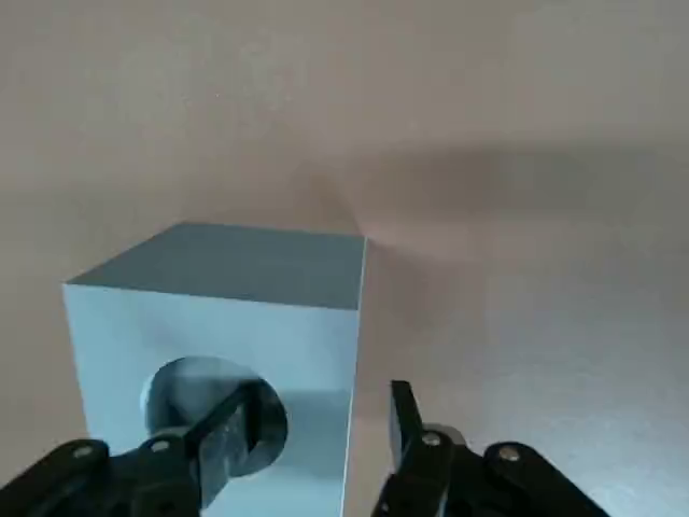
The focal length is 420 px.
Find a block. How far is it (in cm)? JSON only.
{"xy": [221, 304], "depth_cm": 11.7}
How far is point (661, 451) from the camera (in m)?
0.221
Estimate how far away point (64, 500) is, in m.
0.086
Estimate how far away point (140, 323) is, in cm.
12.1
